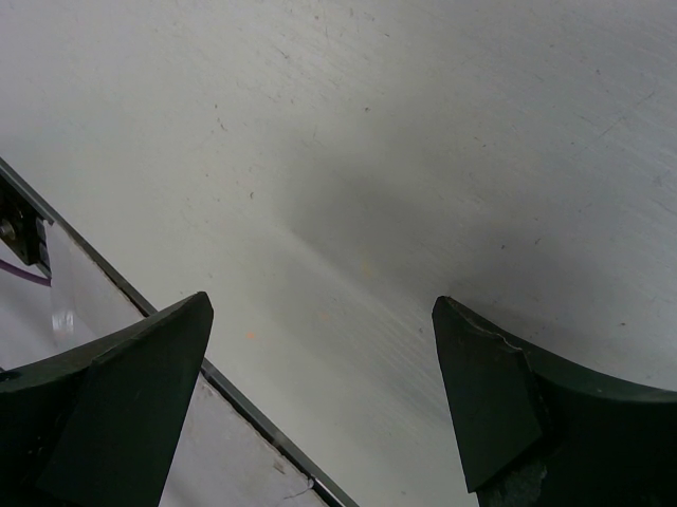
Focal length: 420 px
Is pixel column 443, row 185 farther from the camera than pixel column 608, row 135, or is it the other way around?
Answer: Pixel column 443, row 185
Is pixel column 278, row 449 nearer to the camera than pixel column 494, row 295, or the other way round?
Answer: Pixel column 494, row 295
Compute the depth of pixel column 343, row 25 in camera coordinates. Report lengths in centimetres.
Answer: 13.5 cm
